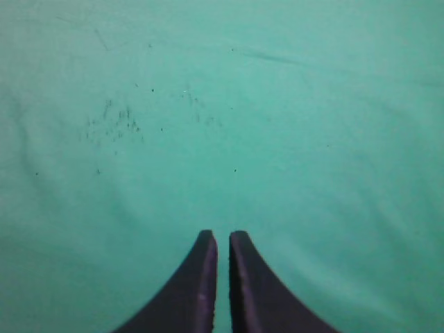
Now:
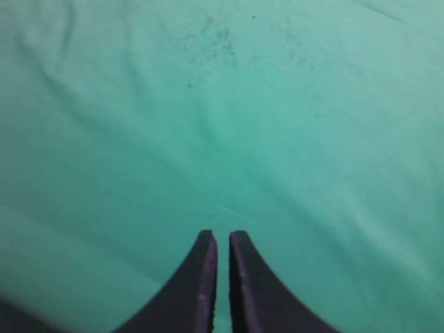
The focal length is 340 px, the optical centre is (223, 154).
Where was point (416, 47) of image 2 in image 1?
[314, 84]
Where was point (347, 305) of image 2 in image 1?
out of view
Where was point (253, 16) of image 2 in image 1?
[152, 90]
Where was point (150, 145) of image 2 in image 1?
[62, 247]
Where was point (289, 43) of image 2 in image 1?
[193, 107]
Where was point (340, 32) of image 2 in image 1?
[239, 86]
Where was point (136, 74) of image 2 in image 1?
[37, 174]
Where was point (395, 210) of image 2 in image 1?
[338, 249]
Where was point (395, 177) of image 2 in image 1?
[329, 213]
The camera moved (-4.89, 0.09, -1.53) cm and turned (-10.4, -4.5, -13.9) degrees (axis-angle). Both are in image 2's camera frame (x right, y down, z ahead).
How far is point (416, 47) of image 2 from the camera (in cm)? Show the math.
In image 1: (314, 84)
Lens distortion: small
Corrected for the turn = (314, 84) rotated by (10.4, 4.5, 13.9) degrees = (372, 44)
Parallax in x = 372 − 416 = -44 px
Pixels from centre = 372 − 223 = 149 px
Depth = (focal length × move right − pixels from centre × move ahead) / parallax = (340 × (-4.89) − 149 × (-1.53)) / (-44) = (-1662.6 − (-227.97)) / (-44) = -1434.63 / (-44) = 32.6 cm
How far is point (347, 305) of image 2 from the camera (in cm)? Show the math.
In image 1: out of view, so can't triangulate
Estimated depth ≈ 28.1 cm
